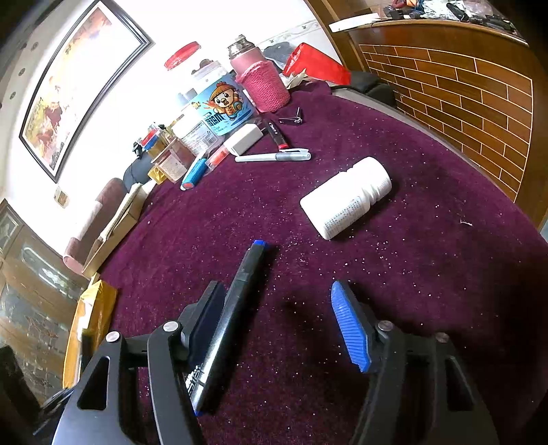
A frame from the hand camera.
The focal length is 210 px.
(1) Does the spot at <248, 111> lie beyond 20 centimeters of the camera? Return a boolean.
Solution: true
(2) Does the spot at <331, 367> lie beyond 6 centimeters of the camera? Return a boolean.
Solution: true
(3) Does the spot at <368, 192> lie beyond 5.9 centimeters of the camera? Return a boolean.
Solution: true
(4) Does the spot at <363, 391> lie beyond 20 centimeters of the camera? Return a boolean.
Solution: false
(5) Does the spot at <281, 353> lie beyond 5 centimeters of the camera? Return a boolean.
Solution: true
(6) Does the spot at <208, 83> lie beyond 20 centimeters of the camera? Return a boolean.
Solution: true
